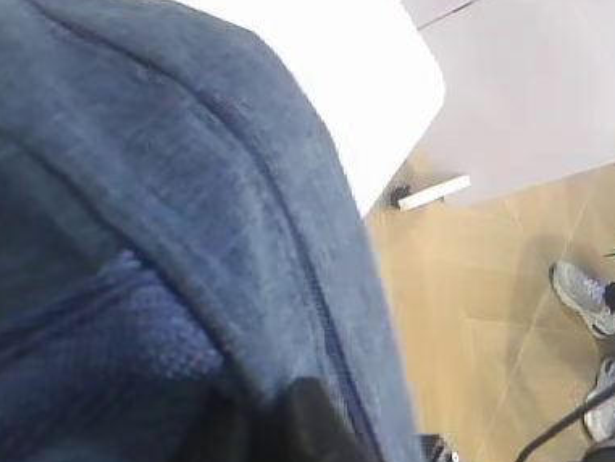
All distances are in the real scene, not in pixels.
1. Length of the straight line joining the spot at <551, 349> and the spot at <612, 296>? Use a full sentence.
In the real scene, the spot at <551, 349> and the spot at <612, 296> are separated by 35 cm, point to point.
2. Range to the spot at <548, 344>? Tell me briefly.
The spot at <548, 344> is at a depth of 239 cm.
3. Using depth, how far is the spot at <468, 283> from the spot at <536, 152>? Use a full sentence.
The distance of the spot at <468, 283> from the spot at <536, 152> is about 45 cm.
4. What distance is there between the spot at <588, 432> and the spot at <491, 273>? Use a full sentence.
The distance of the spot at <588, 432> from the spot at <491, 273> is about 57 cm.
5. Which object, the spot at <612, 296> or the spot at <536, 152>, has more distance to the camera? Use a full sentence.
Depth comparison of the spot at <612, 296> and the spot at <536, 152>: the farther is the spot at <612, 296>.
